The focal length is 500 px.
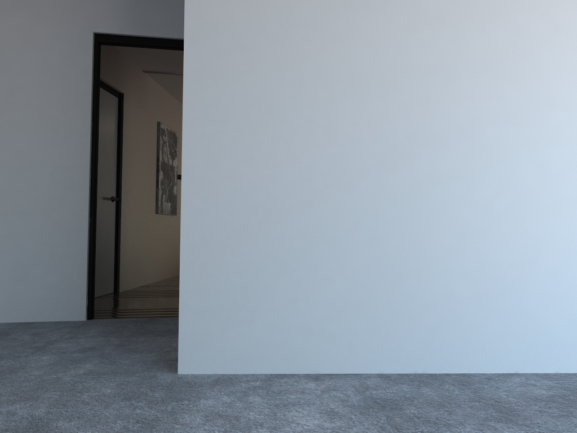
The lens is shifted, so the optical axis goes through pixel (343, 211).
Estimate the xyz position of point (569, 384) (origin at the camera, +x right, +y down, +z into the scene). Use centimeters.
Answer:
(96, 74, 211)

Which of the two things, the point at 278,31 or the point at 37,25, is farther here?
the point at 37,25

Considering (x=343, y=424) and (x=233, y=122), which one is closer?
(x=343, y=424)

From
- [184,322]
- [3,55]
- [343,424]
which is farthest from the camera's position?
[3,55]

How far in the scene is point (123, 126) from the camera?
5228 mm

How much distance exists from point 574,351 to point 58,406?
2168 millimetres

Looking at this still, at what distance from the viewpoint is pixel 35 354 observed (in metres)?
2.56

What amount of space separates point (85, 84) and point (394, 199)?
262cm

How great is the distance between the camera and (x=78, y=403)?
1849 mm

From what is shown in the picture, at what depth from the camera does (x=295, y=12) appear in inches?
91.2

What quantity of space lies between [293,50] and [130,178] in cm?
377

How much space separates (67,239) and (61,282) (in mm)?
305

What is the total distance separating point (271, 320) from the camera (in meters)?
2.26

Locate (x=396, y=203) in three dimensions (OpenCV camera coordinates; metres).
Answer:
(0.25, -0.04, 2.30)

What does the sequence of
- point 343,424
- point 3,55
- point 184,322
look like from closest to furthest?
point 343,424
point 184,322
point 3,55

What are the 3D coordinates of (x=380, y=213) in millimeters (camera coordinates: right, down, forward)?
(174, 8, 2292)

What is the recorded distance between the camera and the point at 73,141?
3569mm

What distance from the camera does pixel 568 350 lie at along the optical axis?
7.52 ft

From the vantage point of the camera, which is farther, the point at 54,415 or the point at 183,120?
the point at 183,120

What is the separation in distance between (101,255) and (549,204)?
4.21 metres

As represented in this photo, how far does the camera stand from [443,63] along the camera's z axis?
91.7 inches

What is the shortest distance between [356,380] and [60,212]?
2.60 metres

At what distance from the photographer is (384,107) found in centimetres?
231
